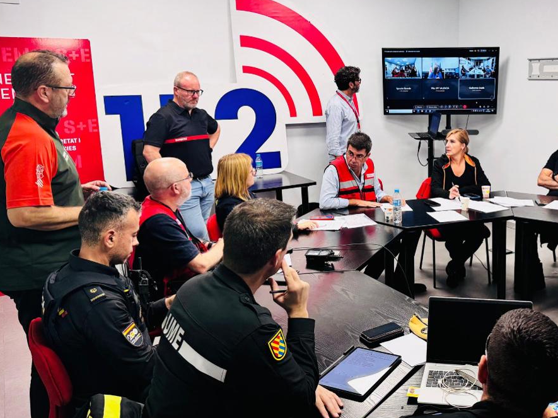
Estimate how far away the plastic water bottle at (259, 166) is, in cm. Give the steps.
Edge pixels: (258, 152), (259, 177)
True size across the view ≈ 25.3 cm
Apparent size = sqrt((259 - 258)^2 + (177 - 152)^2) = 25 px
Focal length ≈ 560 px
Depth = focal length * true size / apparent size = 560 * 25.3 / 25 = 566.7 cm
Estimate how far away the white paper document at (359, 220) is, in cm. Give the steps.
Edge pixels: (340, 227), (375, 222)
True size across the view ≈ 24.6 cm
Apparent size = sqrt((375 - 340)^2 + (227 - 222)^2) = 35 px
Depth = focal length * true size / apparent size = 560 * 24.6 / 35 = 393.6 cm
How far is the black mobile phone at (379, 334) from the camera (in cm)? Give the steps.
Edge pixels: (360, 342), (401, 326)
True size across the view ≈ 17.7 cm
Apparent size = sqrt((401 - 360)^2 + (342 - 326)^2) = 44 px
Depth = focal length * true size / apparent size = 560 * 17.7 / 44 = 225.3 cm
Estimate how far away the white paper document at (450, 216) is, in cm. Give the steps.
Edge pixels: (427, 213), (468, 219)
True size across the view ≈ 30.1 cm
Apparent size = sqrt((468 - 427)^2 + (219 - 213)^2) = 41 px
Depth = focal length * true size / apparent size = 560 * 30.1 / 41 = 411.1 cm
